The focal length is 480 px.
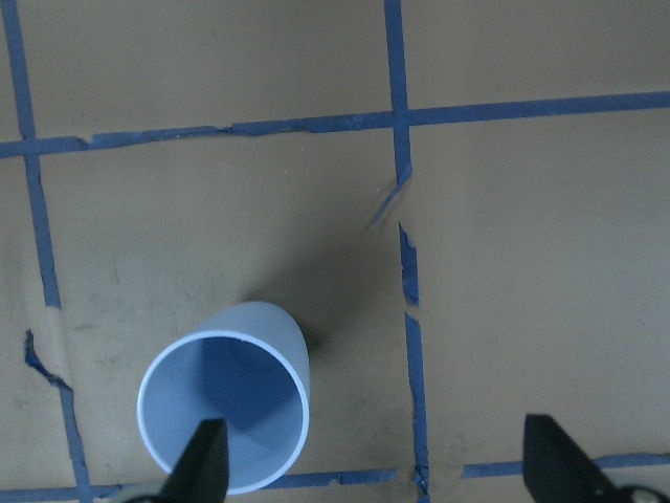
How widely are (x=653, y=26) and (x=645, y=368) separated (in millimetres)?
216

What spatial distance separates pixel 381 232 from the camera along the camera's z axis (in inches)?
12.19

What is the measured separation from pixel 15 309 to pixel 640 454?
433 mm

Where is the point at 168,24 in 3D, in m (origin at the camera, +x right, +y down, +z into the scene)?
(-0.105, -0.136, 0.293)

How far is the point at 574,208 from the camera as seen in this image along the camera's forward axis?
0.306m

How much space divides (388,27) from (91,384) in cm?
30.2

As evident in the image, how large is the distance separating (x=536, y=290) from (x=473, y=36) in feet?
0.537

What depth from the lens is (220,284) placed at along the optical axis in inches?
12.44

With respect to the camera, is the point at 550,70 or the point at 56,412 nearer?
the point at 550,70

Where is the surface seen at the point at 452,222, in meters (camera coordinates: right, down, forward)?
(0.071, -0.016, 0.308)

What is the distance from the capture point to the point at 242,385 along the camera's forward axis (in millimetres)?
310

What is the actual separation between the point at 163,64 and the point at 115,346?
185 millimetres

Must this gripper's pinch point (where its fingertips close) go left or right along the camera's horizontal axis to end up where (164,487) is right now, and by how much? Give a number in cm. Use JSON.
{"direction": "left", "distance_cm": 5.1}

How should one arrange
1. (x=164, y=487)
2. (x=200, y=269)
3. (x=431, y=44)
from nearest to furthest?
(x=164, y=487)
(x=431, y=44)
(x=200, y=269)

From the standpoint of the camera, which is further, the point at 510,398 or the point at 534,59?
the point at 510,398

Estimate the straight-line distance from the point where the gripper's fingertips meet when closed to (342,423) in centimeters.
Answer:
17.9

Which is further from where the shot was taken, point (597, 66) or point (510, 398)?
point (510, 398)

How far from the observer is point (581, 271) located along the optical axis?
1.022 feet

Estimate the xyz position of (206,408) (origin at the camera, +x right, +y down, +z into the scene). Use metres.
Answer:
(-0.075, 0.090, 0.271)

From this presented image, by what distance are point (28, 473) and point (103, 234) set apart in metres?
0.181

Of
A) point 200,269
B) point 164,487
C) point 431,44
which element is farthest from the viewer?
point 200,269

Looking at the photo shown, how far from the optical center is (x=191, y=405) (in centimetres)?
26.2

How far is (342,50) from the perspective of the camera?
294 millimetres

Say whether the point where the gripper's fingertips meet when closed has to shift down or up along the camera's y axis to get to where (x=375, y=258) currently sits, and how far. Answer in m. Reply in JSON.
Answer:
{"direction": "up", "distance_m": 0.053}

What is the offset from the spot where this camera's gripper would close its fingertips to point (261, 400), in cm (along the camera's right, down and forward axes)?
(-6.1, 3.5, 14.0)

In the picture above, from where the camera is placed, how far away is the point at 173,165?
1.002 feet

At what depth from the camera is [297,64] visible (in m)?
0.295
